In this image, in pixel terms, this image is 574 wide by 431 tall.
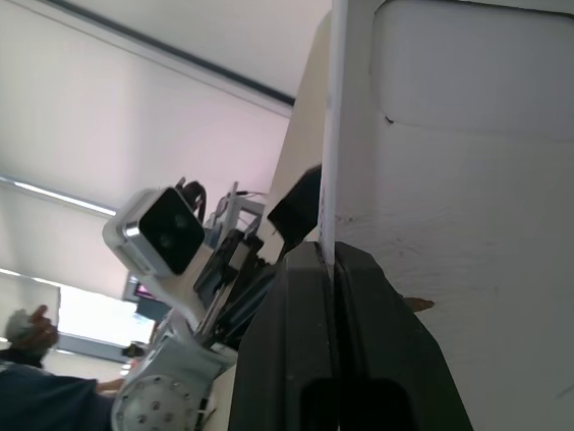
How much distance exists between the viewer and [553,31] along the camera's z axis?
14.3cm

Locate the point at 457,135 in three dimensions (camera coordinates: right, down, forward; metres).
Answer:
(0.054, -0.026, 0.128)

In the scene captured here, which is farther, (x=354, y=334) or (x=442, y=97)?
(x=442, y=97)

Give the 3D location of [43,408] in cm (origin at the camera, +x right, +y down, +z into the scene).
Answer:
(-52.4, 41.4, 84.6)

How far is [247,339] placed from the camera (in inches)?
2.69

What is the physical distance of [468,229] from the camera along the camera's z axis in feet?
0.390

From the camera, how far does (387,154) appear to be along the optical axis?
0.412 feet

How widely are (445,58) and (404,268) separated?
0.244 ft

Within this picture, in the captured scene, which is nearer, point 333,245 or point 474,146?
point 333,245

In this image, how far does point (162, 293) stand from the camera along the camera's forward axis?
236 millimetres

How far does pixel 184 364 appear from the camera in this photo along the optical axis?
279 mm

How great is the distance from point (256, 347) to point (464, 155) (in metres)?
0.095

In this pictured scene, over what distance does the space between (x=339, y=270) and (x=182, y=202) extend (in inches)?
6.87

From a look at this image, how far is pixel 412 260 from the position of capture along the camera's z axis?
0.116 meters

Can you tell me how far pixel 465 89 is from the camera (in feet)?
0.441

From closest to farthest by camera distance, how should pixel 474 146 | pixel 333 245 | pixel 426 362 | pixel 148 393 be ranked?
pixel 426 362, pixel 333 245, pixel 474 146, pixel 148 393

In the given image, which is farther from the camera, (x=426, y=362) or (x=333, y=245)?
(x=333, y=245)

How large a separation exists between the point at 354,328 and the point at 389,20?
11.5cm

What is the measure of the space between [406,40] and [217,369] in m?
0.236

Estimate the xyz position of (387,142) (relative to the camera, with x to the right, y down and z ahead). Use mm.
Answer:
(32, -23, 127)

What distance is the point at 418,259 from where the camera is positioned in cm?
11.6

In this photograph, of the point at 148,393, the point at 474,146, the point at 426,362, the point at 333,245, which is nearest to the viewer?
the point at 426,362
